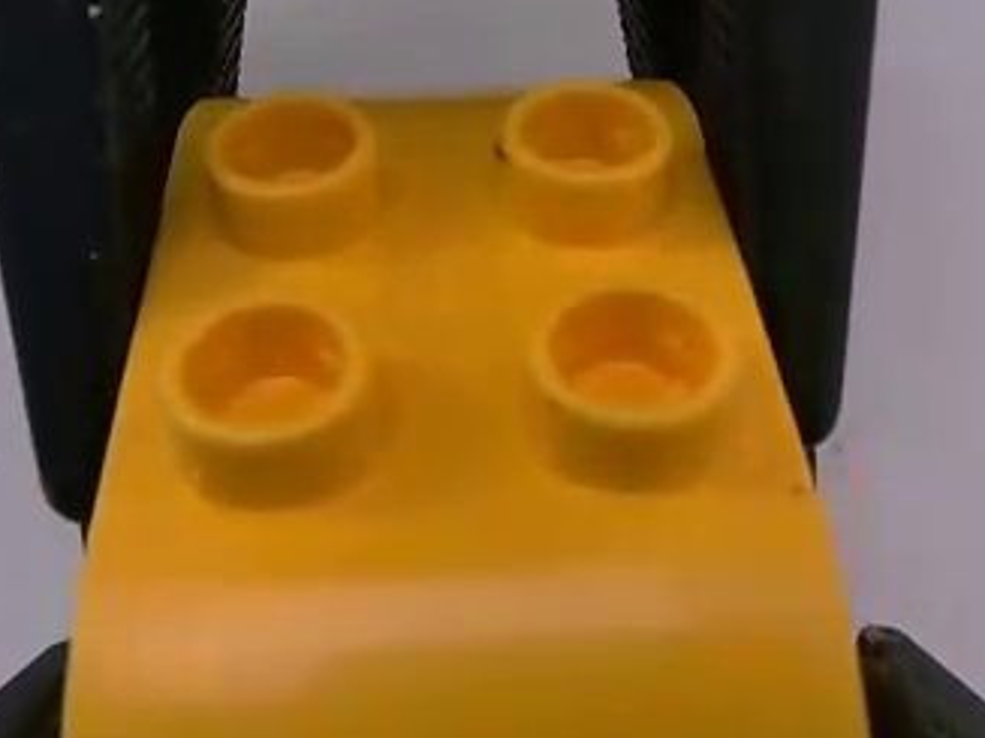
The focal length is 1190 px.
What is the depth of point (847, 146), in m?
0.068
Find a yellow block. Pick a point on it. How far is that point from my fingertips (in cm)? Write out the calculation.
Where the fingertips would meet: pixel (475, 706), depth: about 9.5 cm
Yellow block: pixel (468, 682), depth: about 5.0 cm
Forward = object depth - fingertip depth = 5.0 - 9.5 = -4.5 cm
Right of the fingertips: about -0.1 cm
Down from the fingertips: about -1.8 cm
Total distance = sqrt(forward^2 + right^2 + down^2) = sqrt((-4.5)^2 + (-0.1)^2 + (-1.8)^2) = 4.8 cm
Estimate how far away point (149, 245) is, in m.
0.069
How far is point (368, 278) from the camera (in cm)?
6.6
